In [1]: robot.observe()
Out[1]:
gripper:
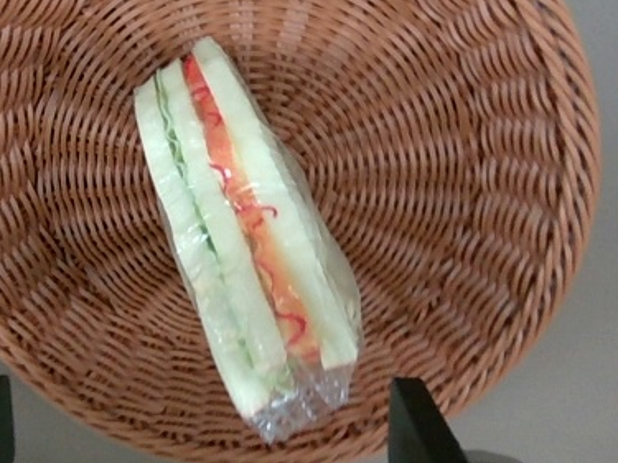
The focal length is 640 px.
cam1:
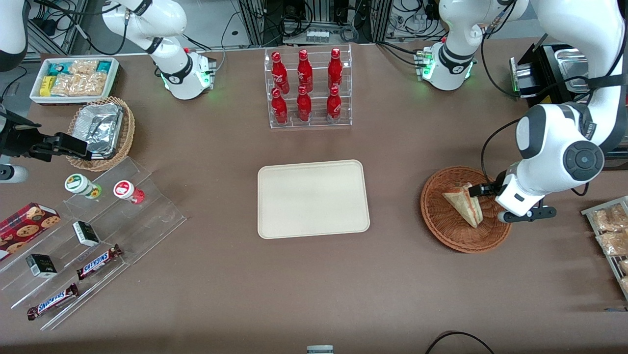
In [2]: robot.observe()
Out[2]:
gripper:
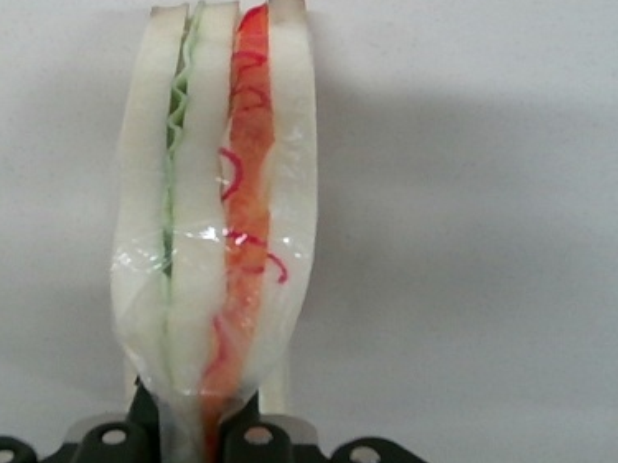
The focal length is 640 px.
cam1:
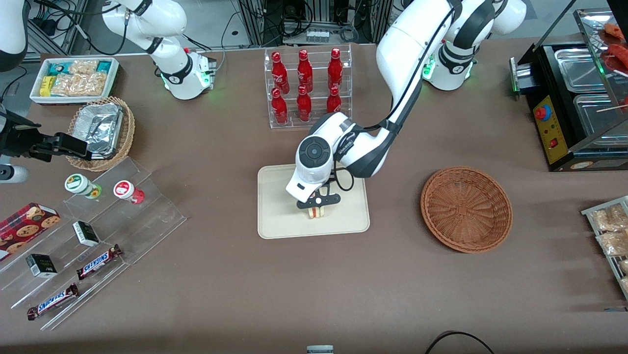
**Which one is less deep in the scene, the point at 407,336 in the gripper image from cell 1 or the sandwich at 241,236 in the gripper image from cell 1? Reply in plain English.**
The sandwich at 241,236 in the gripper image from cell 1 sits closer.

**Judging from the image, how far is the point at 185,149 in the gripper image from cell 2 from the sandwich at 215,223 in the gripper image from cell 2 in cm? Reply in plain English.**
It comes to 2.2 centimeters.

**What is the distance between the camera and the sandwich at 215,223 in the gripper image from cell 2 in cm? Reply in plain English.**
14.4 centimeters from the camera.

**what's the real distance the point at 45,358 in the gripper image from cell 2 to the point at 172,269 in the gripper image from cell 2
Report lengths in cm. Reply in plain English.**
Straight line: 13.9 centimeters.

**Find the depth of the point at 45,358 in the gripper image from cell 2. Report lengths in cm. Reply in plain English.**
Somewhere near 24.9 centimeters.

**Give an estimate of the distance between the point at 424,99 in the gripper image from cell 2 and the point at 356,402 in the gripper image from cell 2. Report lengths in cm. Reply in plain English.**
Just about 12.7 centimeters.

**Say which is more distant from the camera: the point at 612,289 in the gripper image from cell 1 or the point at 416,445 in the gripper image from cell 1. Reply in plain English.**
I'd go with the point at 612,289 in the gripper image from cell 1.

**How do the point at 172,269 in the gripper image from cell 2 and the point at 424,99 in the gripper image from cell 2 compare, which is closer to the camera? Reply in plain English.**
The point at 172,269 in the gripper image from cell 2 is closer.

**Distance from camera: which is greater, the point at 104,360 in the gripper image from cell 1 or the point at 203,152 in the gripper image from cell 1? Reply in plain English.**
The point at 104,360 in the gripper image from cell 1, I'd say.

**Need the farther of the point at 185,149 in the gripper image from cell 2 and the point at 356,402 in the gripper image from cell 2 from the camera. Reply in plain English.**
The point at 356,402 in the gripper image from cell 2 is further.

